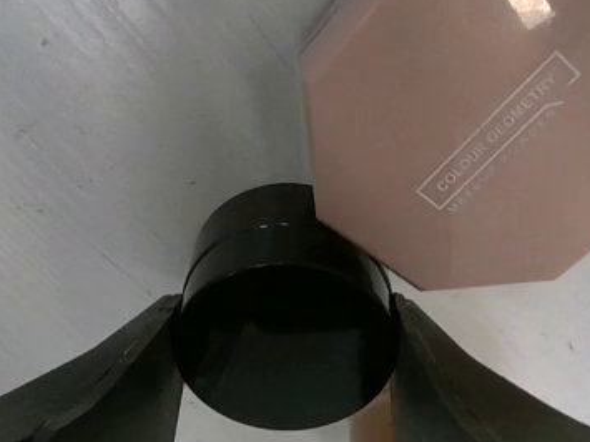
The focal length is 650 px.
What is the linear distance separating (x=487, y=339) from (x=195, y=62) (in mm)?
101

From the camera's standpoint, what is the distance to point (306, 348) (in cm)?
12.8

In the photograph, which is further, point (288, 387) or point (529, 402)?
point (288, 387)

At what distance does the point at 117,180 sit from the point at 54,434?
8.2 cm

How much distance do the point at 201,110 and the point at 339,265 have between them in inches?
1.76

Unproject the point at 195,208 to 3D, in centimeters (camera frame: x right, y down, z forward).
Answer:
(-2.3, -0.3, 14.9)

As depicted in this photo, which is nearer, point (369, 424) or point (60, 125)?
point (60, 125)

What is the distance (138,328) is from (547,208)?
0.077 metres

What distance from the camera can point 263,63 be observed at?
0.432ft

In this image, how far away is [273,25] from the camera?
12.8 cm

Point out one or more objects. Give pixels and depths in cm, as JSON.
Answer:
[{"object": "black cap", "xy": [283, 326], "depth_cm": 12.6}, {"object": "octagonal beige compact", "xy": [499, 97], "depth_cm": 10.5}]

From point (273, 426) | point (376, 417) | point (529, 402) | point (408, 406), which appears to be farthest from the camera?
point (376, 417)

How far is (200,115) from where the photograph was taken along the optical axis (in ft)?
0.452

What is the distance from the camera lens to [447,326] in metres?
0.166

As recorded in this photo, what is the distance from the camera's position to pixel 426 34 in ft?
0.328

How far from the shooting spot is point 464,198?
0.114 m

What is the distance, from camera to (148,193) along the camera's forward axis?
0.484ft

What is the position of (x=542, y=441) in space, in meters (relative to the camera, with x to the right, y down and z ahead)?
(0.027, 0.024, 0.069)
